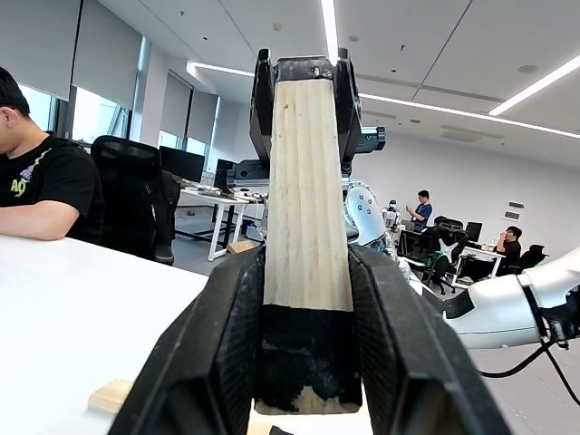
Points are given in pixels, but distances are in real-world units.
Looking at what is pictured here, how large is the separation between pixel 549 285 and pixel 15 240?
1.13m

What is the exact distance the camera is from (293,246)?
3.54 inches

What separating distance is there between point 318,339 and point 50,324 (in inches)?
22.08

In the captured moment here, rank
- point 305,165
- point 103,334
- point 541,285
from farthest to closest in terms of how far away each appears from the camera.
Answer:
point 103,334 → point 541,285 → point 305,165

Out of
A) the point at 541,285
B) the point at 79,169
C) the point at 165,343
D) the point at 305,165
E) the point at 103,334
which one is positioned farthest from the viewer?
the point at 79,169

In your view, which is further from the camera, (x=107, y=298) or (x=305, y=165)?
(x=107, y=298)

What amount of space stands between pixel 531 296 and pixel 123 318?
2.046 ft

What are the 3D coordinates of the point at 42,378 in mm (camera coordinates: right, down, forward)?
(-324, 180, 342)

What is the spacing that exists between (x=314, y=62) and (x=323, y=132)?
4.2cm

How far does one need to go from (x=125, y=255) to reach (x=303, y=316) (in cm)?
89.0

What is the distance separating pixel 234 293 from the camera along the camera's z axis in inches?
2.52

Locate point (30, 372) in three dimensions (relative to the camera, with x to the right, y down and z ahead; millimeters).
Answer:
(-343, 175, 345)

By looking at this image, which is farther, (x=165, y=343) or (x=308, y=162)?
(x=308, y=162)

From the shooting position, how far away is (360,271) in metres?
0.07

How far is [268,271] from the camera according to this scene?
3.40 inches

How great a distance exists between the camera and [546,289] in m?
0.31

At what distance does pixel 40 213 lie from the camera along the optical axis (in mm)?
772

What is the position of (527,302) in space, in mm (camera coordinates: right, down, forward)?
(261, 76, 315)

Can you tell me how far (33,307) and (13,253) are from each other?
30.2 centimetres

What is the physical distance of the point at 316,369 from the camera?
7.6cm

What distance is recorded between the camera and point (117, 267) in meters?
0.71

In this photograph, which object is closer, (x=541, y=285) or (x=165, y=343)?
(x=165, y=343)

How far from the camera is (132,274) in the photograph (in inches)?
27.29
